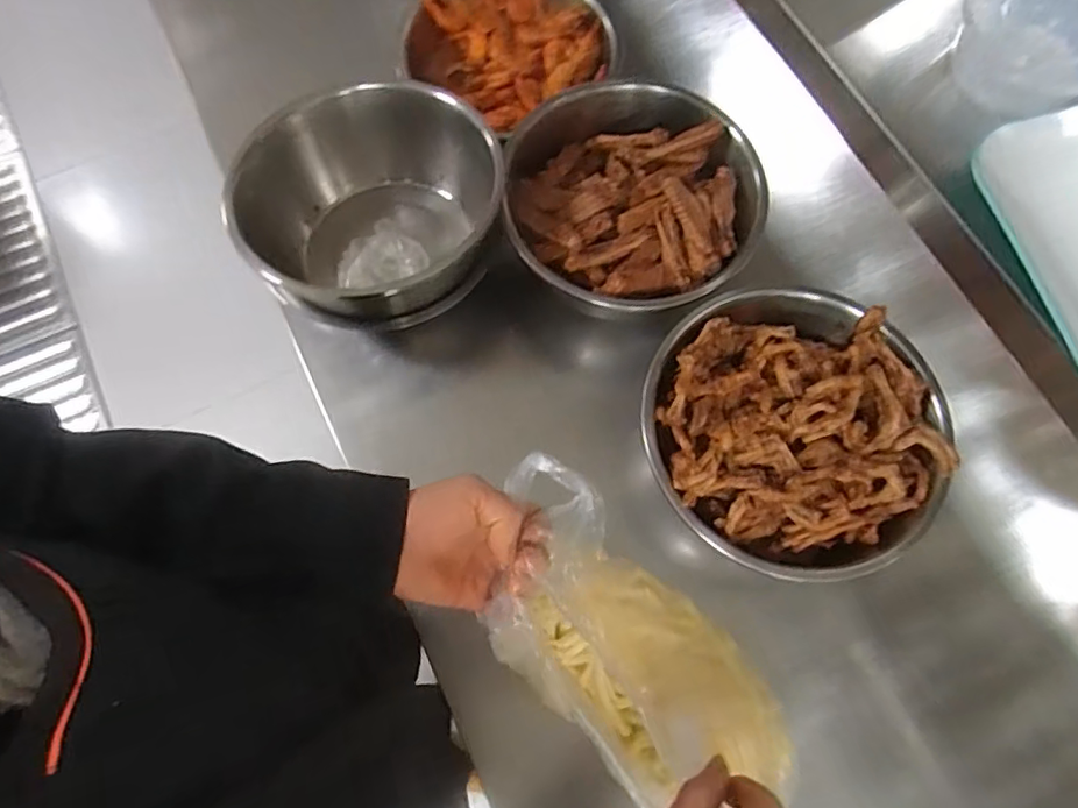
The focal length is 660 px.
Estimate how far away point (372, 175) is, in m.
0.633
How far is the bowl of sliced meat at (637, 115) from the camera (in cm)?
70.8
